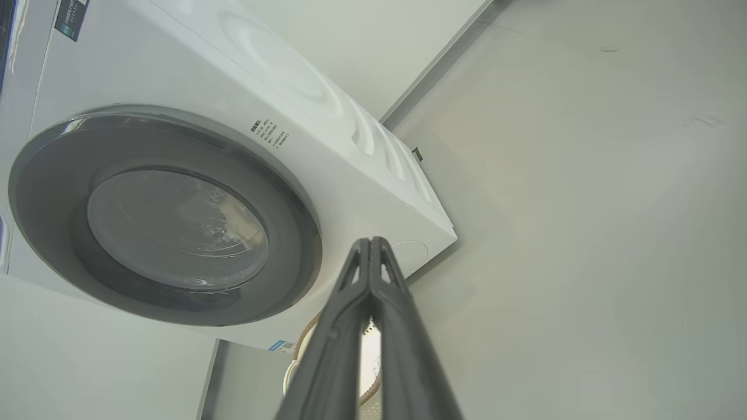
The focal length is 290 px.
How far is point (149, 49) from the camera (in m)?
0.312
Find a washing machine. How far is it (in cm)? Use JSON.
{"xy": [203, 172], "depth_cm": 40.2}
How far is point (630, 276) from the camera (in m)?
0.371
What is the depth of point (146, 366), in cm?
111.9
